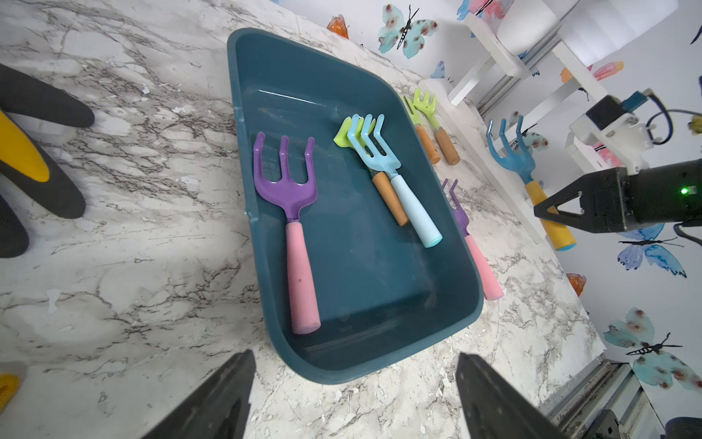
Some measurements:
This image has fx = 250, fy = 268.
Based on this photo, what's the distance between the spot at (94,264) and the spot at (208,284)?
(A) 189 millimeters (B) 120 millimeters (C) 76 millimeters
C
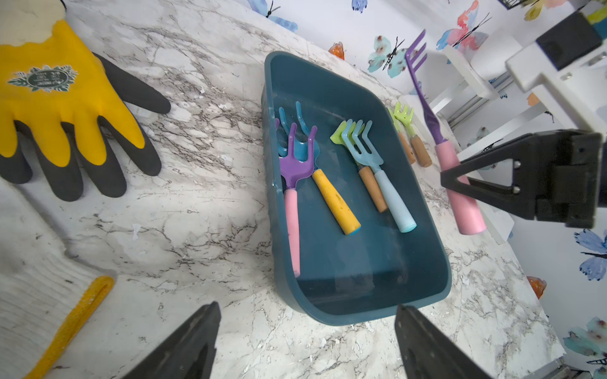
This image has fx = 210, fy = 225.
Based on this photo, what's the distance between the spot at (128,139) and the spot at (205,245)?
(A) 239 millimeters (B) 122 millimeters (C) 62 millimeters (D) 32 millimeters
B
